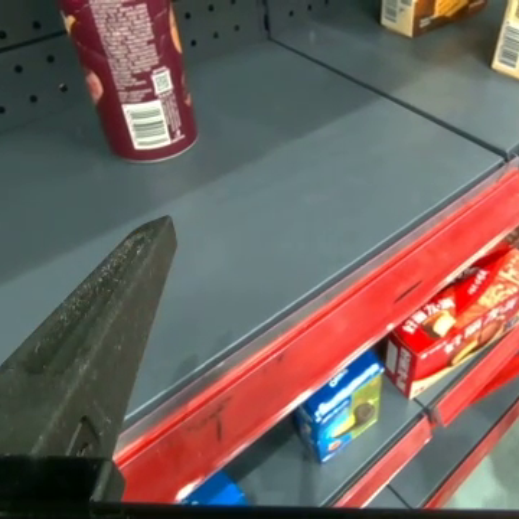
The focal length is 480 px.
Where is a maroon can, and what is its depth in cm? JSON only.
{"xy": [123, 30], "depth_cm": 27.5}
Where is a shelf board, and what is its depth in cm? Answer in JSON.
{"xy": [0, 218], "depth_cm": 30.9}
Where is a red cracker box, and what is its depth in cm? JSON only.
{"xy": [495, 289], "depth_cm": 65.8}
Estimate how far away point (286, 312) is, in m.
0.254
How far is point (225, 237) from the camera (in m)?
0.294
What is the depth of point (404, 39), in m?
0.476
